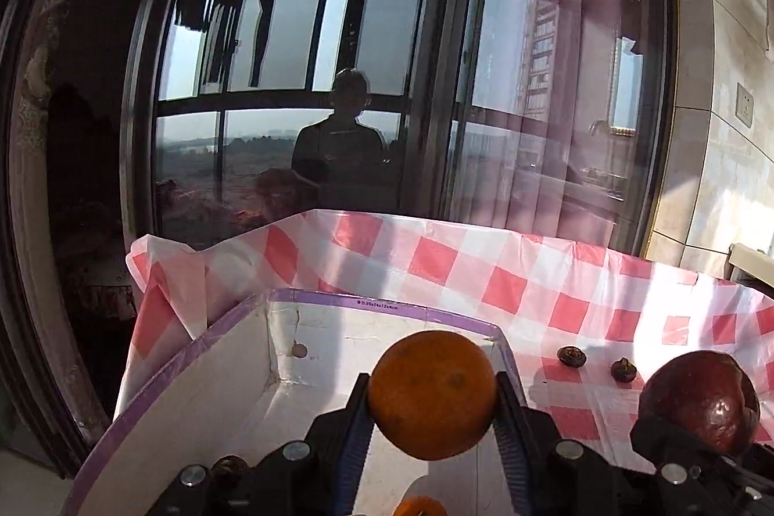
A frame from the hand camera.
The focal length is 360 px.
Input: If the arm must stay on the far side of the orange at (431, 386) from the large dark brown wrinkled fruit at (702, 391), which side of the orange at (431, 386) should it be on, right or left?
Output: left
Input: If a cloth were dragged sideways across the view toward the right, which would be the final one it met, the orange at (431, 386) or the large dark brown wrinkled fruit at (702, 391)?
Output: the large dark brown wrinkled fruit
